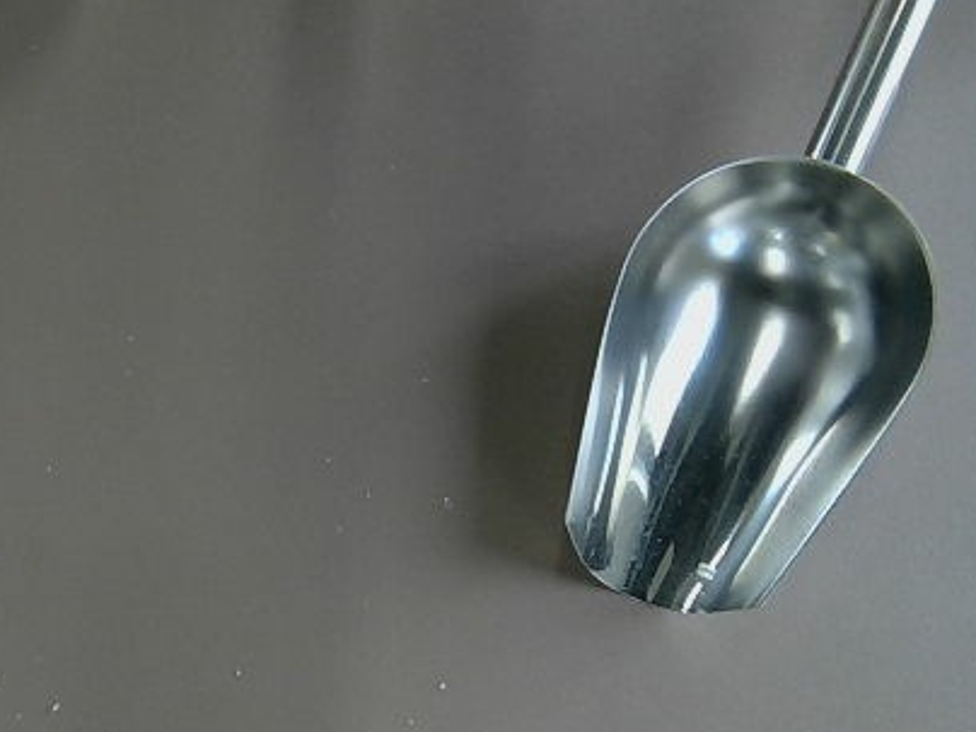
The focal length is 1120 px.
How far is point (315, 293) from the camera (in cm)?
39.4
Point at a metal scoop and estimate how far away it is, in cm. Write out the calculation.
Pixel: (769, 322)
Opposite edges: (652, 221), (931, 291)
Apparent span = √((931 − 652)² + (291 − 221)²) = 288 px
True span ≈ 8.6 cm
Depth = focal length × true span / apparent span = 1120 × 8.6 / 288 = 33.4 cm
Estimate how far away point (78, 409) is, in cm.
39.5
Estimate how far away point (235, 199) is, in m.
0.398
